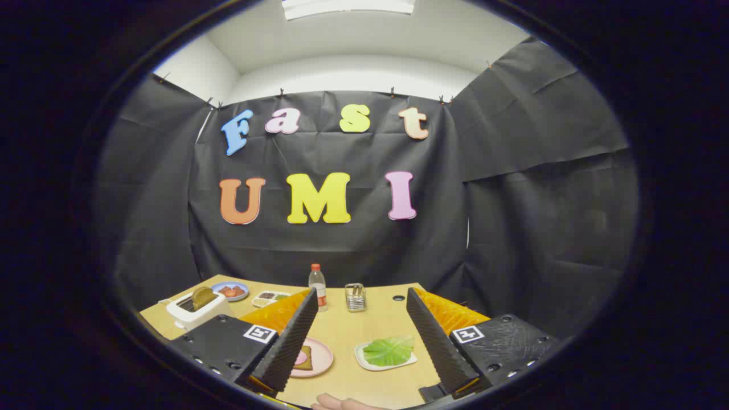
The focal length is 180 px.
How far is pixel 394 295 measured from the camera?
73.9 centimetres

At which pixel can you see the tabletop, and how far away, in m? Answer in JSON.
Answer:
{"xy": [352, 327], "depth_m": 0.492}

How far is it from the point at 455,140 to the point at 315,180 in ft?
3.14

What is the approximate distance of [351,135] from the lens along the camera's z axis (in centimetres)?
103.2

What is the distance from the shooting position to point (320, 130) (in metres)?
1.00

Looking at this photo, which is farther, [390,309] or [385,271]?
[385,271]

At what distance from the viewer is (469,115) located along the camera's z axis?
0.91m

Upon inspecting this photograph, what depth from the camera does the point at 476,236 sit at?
92.6 centimetres

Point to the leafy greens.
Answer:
(389, 350)

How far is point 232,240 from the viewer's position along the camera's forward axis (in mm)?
848

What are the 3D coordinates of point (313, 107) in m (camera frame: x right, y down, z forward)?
(-0.375, -0.773, 1.002)

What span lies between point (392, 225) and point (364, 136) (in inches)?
24.99

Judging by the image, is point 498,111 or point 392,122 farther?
point 392,122

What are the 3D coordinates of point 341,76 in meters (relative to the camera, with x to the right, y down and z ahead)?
(-0.224, -1.200, 1.057)

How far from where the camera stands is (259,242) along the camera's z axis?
35.20 inches

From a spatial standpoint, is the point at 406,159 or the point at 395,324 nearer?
the point at 395,324

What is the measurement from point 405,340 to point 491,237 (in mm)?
738

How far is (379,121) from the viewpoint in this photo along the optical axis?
1.06m

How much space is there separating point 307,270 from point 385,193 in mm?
665
